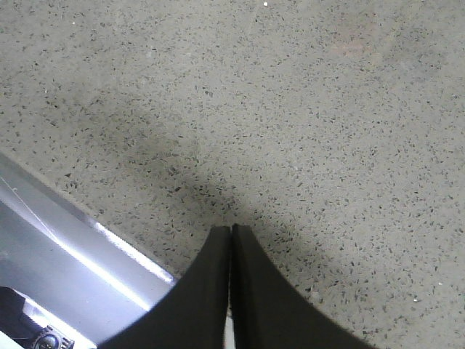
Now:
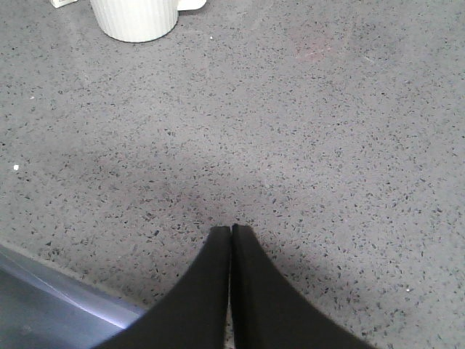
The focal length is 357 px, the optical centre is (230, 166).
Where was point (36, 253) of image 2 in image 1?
[54, 181]
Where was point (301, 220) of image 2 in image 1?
[323, 209]
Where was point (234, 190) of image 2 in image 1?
[262, 165]
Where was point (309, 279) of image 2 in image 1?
[321, 268]
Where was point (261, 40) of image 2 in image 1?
[316, 19]
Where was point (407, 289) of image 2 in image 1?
[415, 299]
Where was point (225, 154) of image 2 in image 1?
[259, 127]
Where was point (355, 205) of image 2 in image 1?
[380, 206]
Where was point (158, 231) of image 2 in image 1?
[179, 188]
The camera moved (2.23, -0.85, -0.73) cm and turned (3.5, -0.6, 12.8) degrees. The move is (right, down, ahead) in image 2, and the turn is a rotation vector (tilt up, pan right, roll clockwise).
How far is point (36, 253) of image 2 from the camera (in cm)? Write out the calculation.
Match in image 1: (54, 181)
Lens distortion: small
With the camera's turn undone = (54, 181) rotated by (-3.5, 0.6, -12.8) degrees = (67, 241)
Disparity in x = 67 - 36 = 31 px
Pixels from centre = 67 - 230 = -163 px
Depth = (focal length · move right - pixels from centre · move ahead) / disparity = (357 · 2.23 - (-163) · (-0.73)) / 31 = (796.11 - 118.99) / 31 = 677.12 / 31 = 21.8 cm
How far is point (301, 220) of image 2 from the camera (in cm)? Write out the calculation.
Match in image 1: (323, 209)
Lens distortion: small
With the camera's turn undone = (323, 209) rotated by (-3.5, 0.6, -12.8) degrees = (337, 209)
Disparity in x = 337 - 301 = 36 px
Pixels from centre = 337 - 230 = 107 px
Depth = (focal length · move right - pixels from centre · move ahead) / disparity = (357 · 2.23 - 107 · (-0.73)) / 36 = (796.11 - (-78.11)) / 36 = 874.22 / 36 = 24.3 cm
